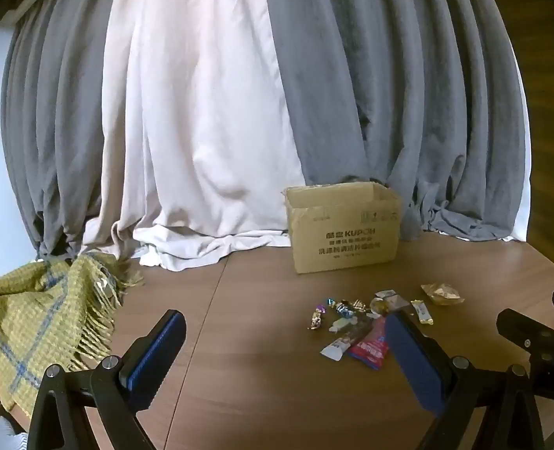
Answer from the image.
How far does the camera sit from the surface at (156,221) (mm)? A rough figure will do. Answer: 588 millimetres
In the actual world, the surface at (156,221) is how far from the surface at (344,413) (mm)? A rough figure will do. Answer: 599 millimetres
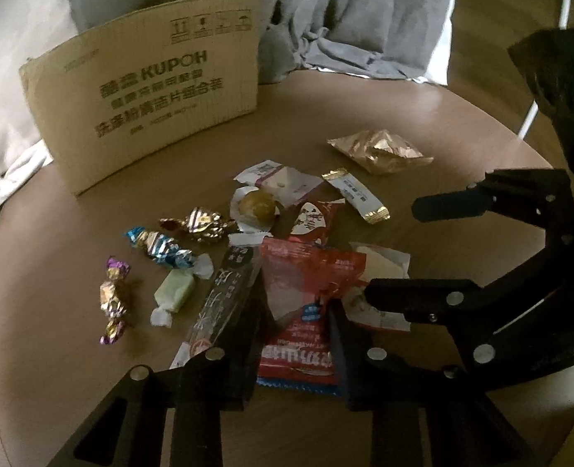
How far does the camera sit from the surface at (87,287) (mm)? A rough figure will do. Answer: 137 millimetres
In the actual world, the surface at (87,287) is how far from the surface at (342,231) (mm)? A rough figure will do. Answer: 188 millimetres
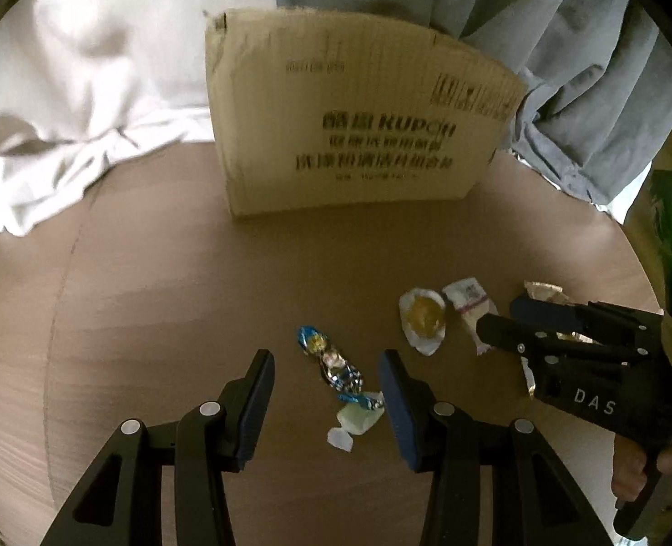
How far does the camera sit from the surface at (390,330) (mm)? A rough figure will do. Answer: 181 millimetres
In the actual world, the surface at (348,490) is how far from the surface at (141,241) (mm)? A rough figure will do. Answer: 237 millimetres
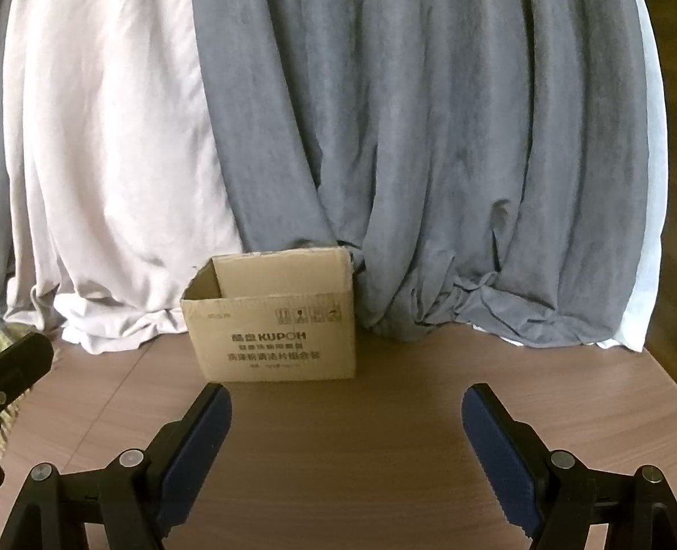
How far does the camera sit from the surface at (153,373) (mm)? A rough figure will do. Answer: 527 millimetres
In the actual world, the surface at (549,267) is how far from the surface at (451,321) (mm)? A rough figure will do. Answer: 209 millimetres
